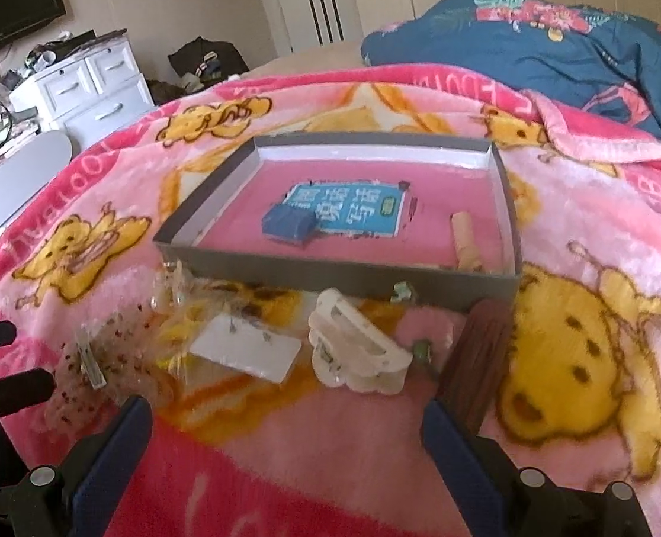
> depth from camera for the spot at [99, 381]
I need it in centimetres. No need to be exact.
Close to 19 cm.
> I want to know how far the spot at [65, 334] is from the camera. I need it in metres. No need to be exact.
Roughly 0.27 m.
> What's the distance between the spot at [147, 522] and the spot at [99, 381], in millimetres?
I get 97 mm.
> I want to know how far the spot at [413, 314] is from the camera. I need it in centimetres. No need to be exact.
It's roughly 21 cm from the lens.
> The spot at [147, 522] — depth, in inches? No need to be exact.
I'd say 6 in.
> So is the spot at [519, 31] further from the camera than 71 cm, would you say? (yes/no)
No.
